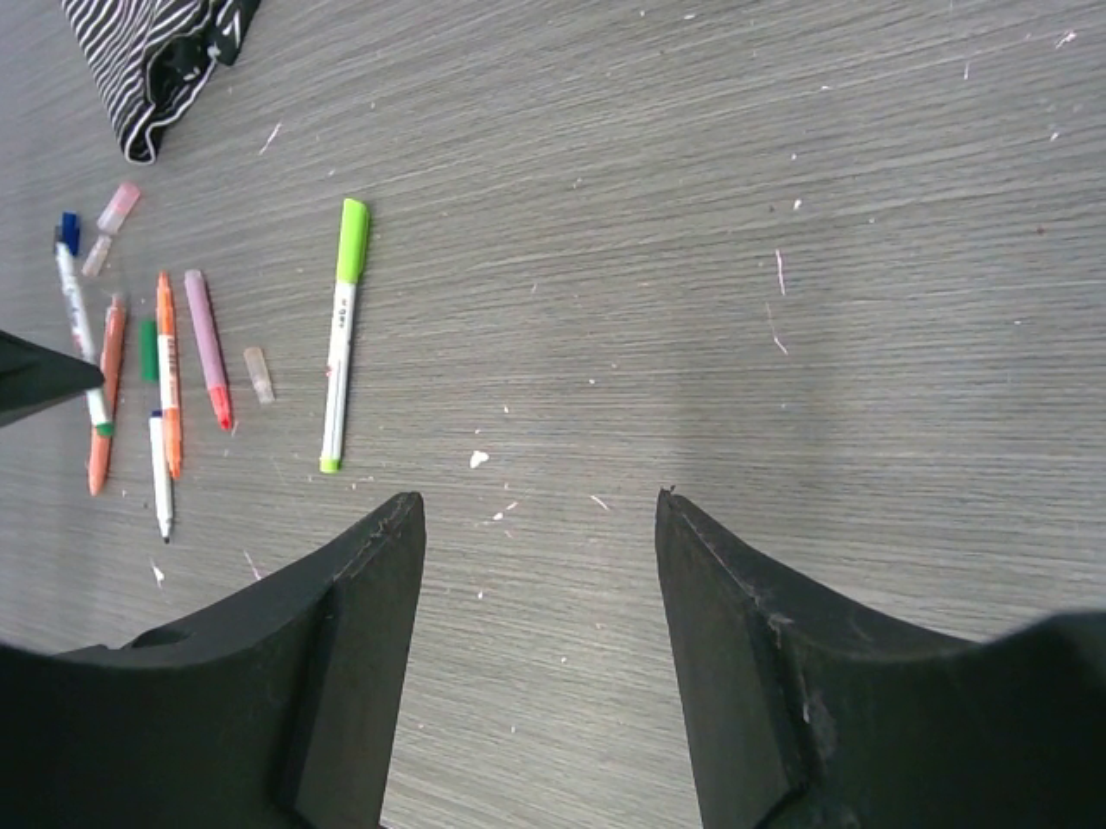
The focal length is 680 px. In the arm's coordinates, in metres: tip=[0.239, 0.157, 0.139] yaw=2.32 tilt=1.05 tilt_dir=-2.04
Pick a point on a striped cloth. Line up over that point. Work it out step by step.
Striped cloth: pixel (151, 50)
Spot straight below the gripper: (713, 489)
Error right in the picture ≈ -0.329 m
Error up in the picture ≈ 0.267 m
Picture right, in the arm's axes = (cos(yaw), sin(yaw)) = (cos(2.32), sin(2.32)) = (-0.681, 0.732)
Picture up, in the arm's axes = (-sin(yaw), cos(yaw)) = (-0.732, -0.681)
Move = error right · picture right + error up · picture up = -0.329 · (-0.681, 0.732) + 0.267 · (-0.732, -0.681) = (0.029, -0.423) m
Target = tip + move = (0.239, 0.157) + (0.029, -0.423) = (0.268, -0.266) m
Length of the move = √(0.029² + (-0.423)²) = 0.424 m
Already lined up (within 0.02 m)? 0.424 ≥ 0.02, so no
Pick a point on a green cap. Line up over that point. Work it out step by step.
Green cap: pixel (355, 211)
Spot straight below the gripper: (713, 489)
Error right in the picture ≈ -0.175 m
Error up in the picture ≈ 0.139 m
Picture right, in the arm's axes = (cos(yaw), sin(yaw)) = (cos(2.32), sin(2.32)) = (-0.681, 0.732)
Picture up, in the arm's axes = (-sin(yaw), cos(yaw)) = (-0.732, -0.681)
Move = error right · picture right + error up · picture up = -0.175 · (-0.681, 0.732) + 0.139 · (-0.732, -0.681) = (0.017, -0.223) m
Target = tip + move = (0.239, 0.157) + (0.017, -0.223) = (0.256, -0.066) m
Length of the move = √(0.017² + (-0.223)²) = 0.224 m
Already lined up (within 0.02 m)? 0.224 ≥ 0.02, so no
